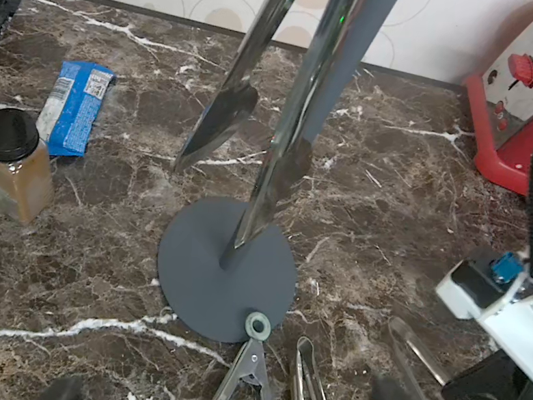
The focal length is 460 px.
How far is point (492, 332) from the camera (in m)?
0.32
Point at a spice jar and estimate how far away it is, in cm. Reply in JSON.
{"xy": [13, 152], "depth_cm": 35.5}
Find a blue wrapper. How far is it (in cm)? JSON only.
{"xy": [67, 115], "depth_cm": 49.6}
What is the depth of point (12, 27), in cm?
56.8
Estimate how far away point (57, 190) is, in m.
0.46
